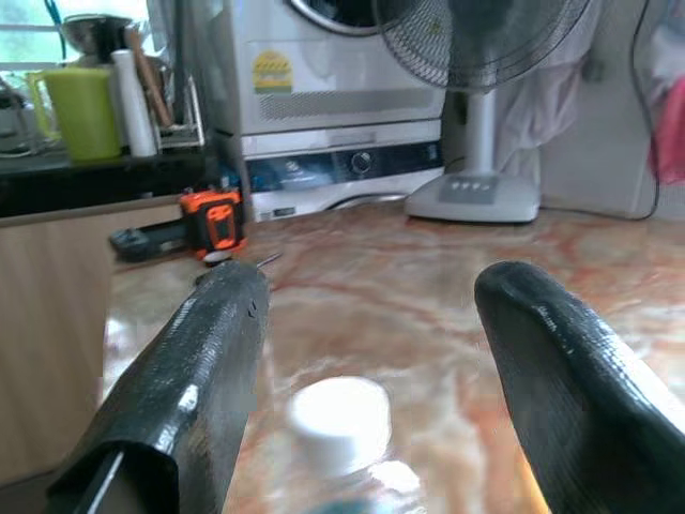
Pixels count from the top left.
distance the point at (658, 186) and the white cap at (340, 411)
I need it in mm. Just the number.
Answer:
861
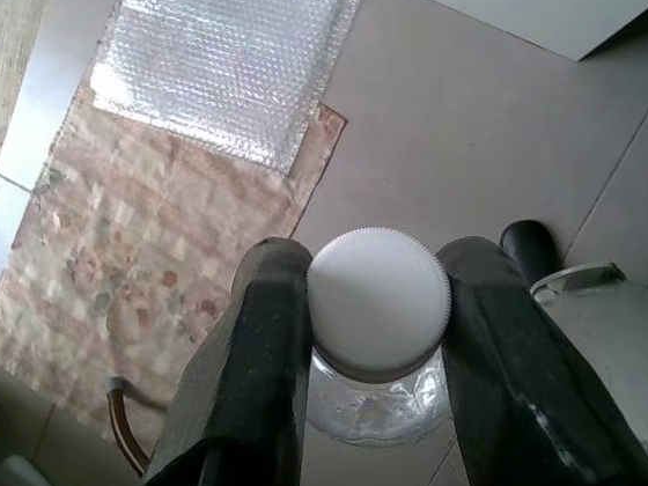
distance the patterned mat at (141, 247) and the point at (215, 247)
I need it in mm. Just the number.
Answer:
124
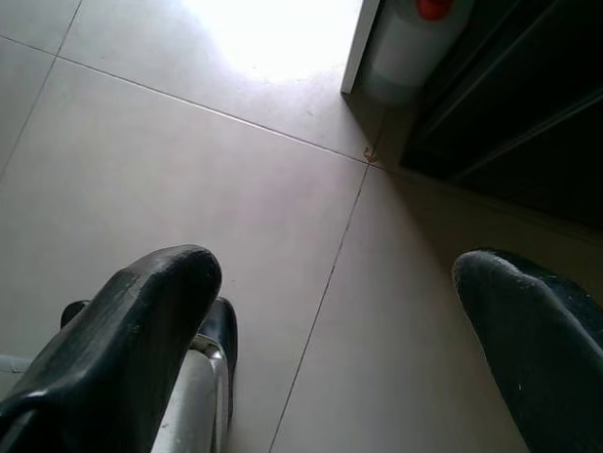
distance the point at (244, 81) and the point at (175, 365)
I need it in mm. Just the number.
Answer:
670
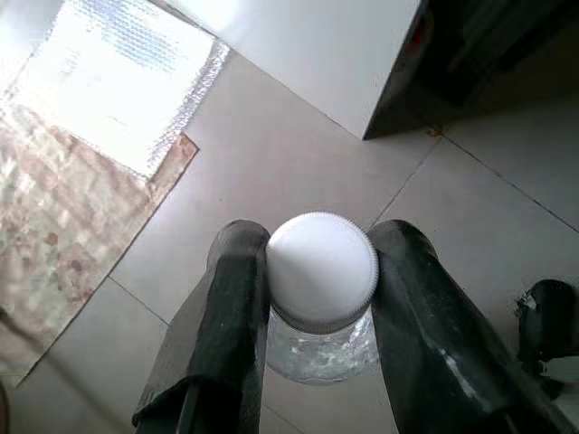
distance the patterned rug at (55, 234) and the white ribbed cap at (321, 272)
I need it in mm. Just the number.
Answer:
802
